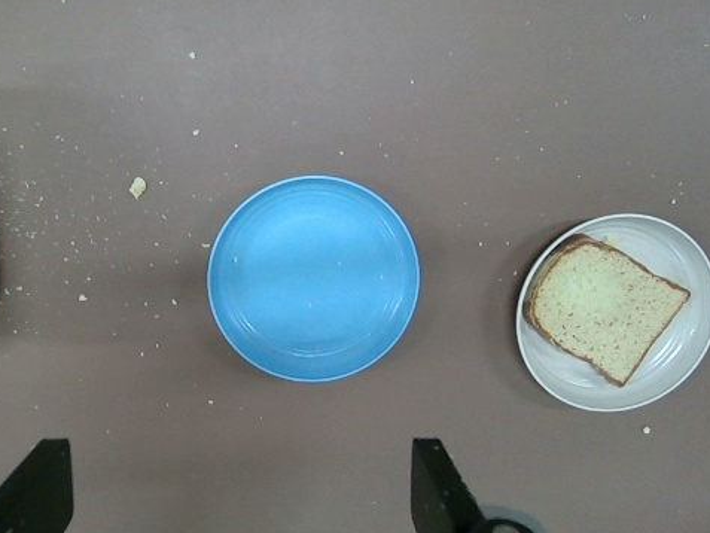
Which way should the brown crust slide to reach the farther side edge of the photo, right or left?
left
If x were measured leftward from the right edge, which of the brown crust and the image centre would have the higher x, the centre or the object?
the centre
